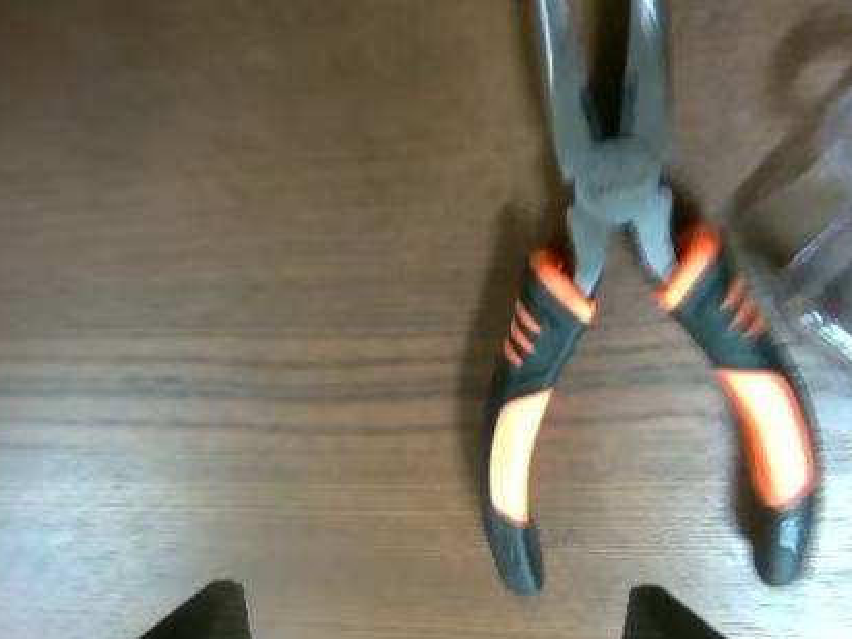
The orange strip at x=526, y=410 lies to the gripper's right.
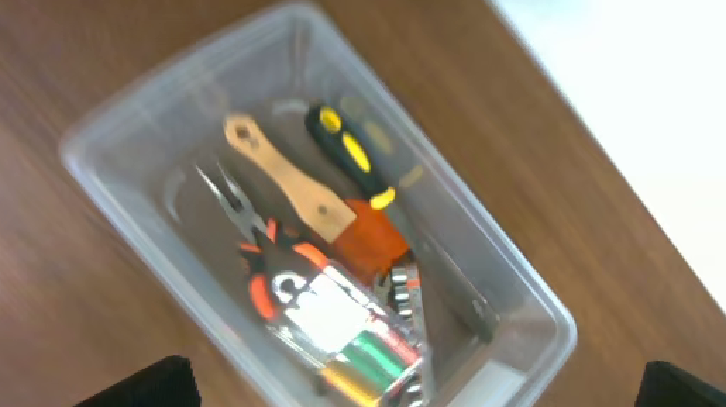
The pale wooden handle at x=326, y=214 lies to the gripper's left.
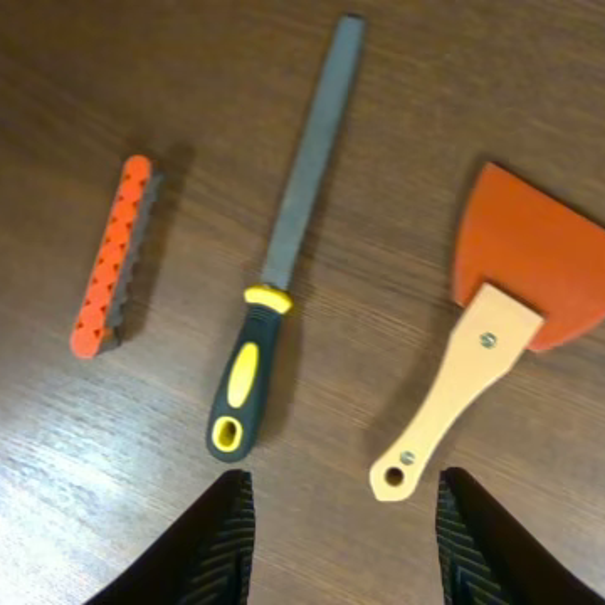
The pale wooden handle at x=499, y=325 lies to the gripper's right.
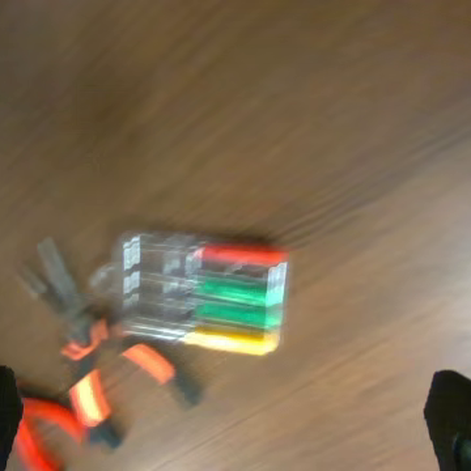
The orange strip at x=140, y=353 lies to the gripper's left.
